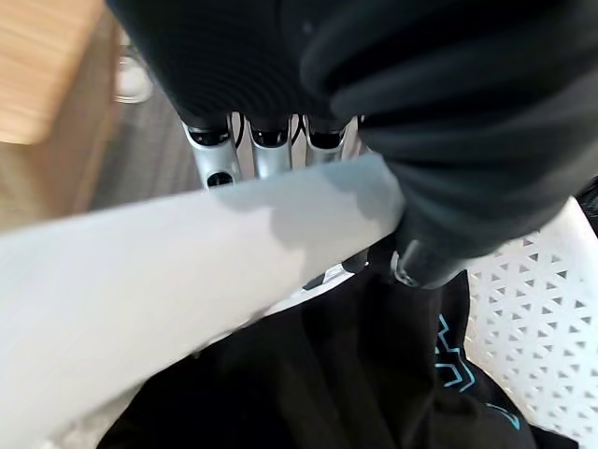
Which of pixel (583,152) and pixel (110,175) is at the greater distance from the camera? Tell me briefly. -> I'd go with pixel (110,175).
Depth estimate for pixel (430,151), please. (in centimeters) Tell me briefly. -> Maybe 5.6 centimetres.
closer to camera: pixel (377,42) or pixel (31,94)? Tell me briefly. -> It looks like pixel (377,42) is nearer.
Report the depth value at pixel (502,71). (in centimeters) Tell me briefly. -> 4.1 centimetres from the camera.
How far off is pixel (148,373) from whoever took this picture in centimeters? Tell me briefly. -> It's 6.5 centimetres away.
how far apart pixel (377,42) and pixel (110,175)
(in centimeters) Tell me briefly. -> They're about 77.8 centimetres apart.
